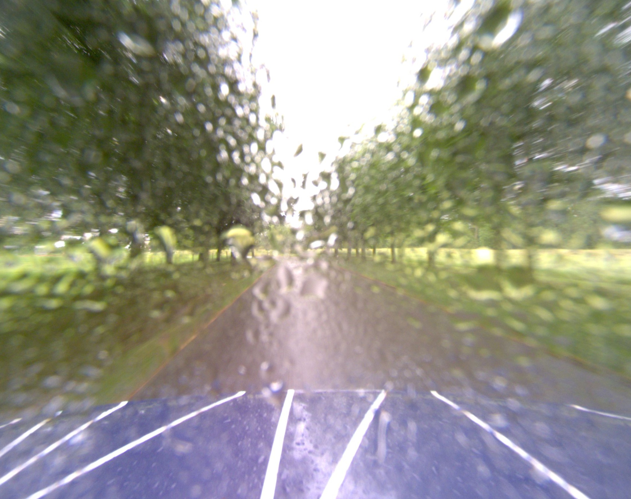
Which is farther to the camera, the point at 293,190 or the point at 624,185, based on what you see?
the point at 293,190

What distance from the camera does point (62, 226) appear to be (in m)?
15.4

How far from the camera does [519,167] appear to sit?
15.0 metres

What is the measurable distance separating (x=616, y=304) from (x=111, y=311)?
16.1m

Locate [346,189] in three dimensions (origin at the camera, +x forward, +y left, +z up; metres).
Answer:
(27.57, -2.75, 5.85)

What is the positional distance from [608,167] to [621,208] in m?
3.38

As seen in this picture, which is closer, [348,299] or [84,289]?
[348,299]

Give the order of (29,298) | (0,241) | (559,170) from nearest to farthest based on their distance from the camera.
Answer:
(29,298)
(0,241)
(559,170)

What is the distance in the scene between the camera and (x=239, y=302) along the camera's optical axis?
869 centimetres

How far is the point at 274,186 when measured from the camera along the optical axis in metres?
20.0

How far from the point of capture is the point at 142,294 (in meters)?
10.0

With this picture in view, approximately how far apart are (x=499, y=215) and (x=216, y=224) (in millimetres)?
33646

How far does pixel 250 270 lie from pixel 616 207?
22.9 meters

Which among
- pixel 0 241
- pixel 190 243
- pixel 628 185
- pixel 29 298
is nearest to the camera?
pixel 29 298

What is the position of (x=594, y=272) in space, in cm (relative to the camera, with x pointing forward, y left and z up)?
(1949, -1757, -148)

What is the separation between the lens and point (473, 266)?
28734mm

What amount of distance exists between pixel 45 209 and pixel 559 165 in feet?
91.7

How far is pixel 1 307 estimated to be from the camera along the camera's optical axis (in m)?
8.30

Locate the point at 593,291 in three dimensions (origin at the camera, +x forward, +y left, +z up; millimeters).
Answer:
(12828, -11557, -1778)

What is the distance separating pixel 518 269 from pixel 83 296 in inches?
1113

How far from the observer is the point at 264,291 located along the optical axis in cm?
1080

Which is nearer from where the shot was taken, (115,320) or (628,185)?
(115,320)

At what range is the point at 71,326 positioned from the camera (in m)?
6.25
